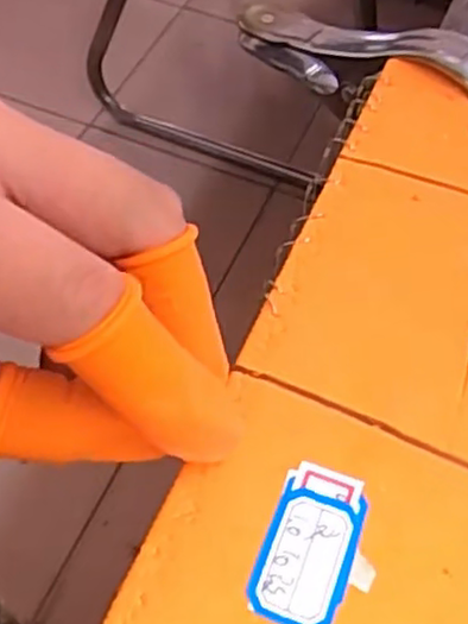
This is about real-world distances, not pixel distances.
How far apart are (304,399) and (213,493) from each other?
31mm

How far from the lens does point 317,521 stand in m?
0.183

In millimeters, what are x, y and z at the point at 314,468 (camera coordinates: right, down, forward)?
(19, 36, 189)

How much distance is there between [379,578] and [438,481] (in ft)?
0.085

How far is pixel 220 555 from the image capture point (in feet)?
0.595

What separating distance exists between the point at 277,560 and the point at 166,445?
0.035 meters

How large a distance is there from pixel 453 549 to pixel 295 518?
0.036 m

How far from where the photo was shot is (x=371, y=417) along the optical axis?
0.639 ft

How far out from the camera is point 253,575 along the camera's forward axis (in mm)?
178

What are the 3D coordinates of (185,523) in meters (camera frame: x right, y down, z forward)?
(-0.010, 0.047, 0.186)

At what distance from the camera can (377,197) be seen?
22.9 centimetres

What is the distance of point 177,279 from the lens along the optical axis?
184 mm

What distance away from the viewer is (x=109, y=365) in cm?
16.3

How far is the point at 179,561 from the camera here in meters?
0.182

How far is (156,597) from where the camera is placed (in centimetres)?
17.8

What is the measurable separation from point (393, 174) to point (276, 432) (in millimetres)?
89

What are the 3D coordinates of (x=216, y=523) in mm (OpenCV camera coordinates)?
(-3, 47, 185)

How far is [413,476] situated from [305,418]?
0.095 ft
